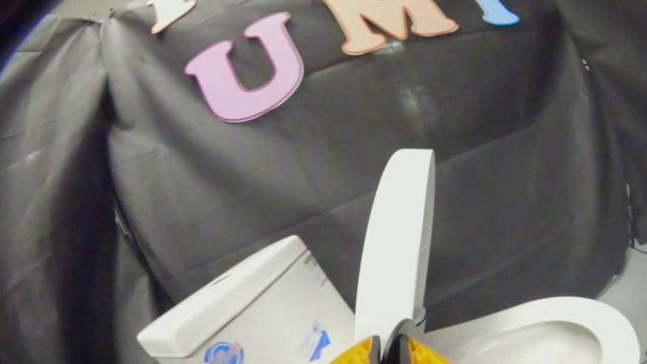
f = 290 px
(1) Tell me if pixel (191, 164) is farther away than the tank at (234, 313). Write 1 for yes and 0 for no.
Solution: 1
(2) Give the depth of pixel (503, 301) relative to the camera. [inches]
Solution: 26.0in
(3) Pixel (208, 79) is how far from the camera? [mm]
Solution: 696mm
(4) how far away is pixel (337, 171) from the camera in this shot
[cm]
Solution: 68.9cm
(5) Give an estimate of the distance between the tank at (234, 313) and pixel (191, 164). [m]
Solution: 0.517m
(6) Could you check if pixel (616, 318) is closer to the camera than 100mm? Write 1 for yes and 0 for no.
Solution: 0
